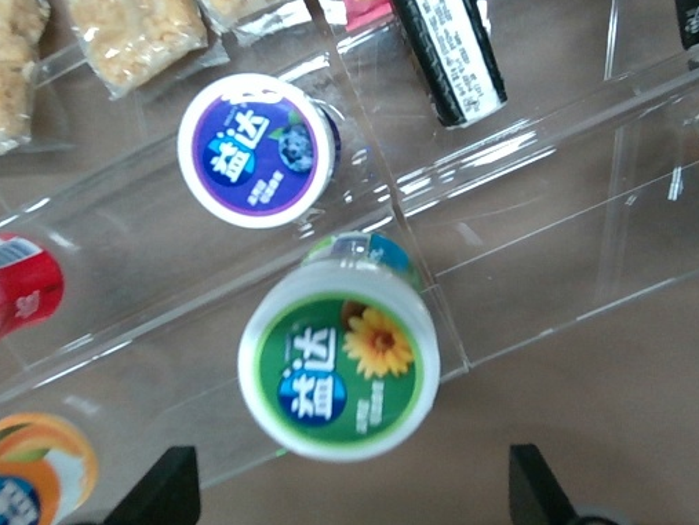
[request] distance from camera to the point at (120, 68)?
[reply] 310 mm
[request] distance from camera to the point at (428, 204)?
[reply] 360 mm
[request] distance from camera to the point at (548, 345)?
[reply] 375 mm
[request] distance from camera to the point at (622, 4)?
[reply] 323 mm
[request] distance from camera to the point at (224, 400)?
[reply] 403 mm
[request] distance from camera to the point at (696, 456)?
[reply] 385 mm
